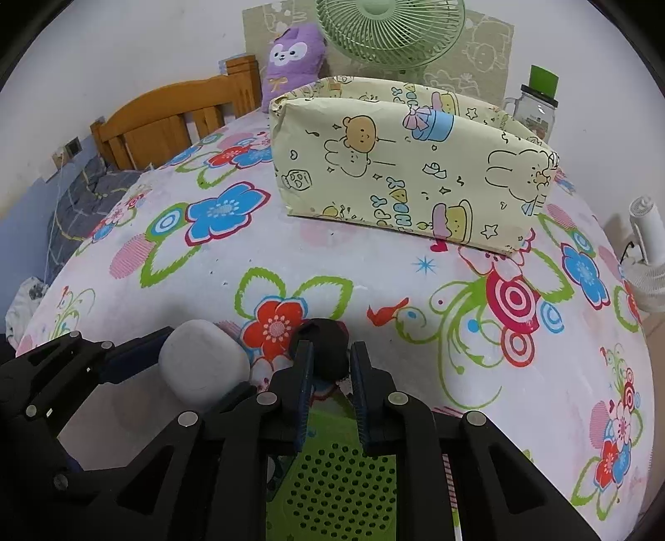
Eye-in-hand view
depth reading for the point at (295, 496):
3.3 inches.
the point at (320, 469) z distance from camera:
3.6 inches.
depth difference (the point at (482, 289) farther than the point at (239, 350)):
1.4 inches.
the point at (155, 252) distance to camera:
7.6 inches.
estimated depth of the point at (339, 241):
7.4 inches.
